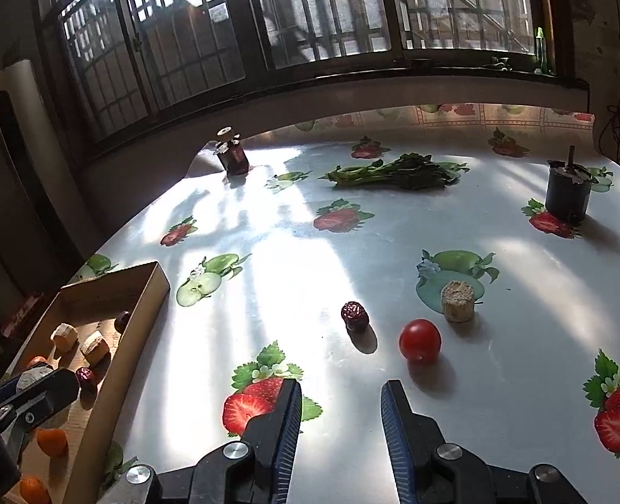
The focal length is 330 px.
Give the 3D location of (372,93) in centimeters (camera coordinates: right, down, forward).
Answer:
(22.5, -62.3, 115.6)

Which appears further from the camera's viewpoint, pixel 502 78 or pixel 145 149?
pixel 145 149

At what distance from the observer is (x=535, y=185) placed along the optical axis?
15.38 inches

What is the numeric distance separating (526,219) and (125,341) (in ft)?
1.46

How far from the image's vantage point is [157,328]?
12.44 inches

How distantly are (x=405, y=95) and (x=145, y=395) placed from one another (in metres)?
1.24

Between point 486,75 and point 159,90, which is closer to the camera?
point 486,75

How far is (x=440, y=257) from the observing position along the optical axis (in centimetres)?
30.1

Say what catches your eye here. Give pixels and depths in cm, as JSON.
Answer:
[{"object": "cherry tomato", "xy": [419, 341], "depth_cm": 20.4}, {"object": "red date", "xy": [354, 315], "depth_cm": 24.5}, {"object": "sugarcane stub", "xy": [457, 299], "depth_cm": 22.8}]

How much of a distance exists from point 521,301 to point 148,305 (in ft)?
1.18

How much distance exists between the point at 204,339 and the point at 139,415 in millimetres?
94

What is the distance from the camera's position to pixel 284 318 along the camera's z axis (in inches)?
11.13

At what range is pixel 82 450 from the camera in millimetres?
169

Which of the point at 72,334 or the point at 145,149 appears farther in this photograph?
the point at 145,149

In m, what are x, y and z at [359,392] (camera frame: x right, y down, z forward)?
(0.033, 0.094, 0.205)

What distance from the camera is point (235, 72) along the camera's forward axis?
1441mm

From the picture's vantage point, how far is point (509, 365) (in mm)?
188

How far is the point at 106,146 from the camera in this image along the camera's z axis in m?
1.72
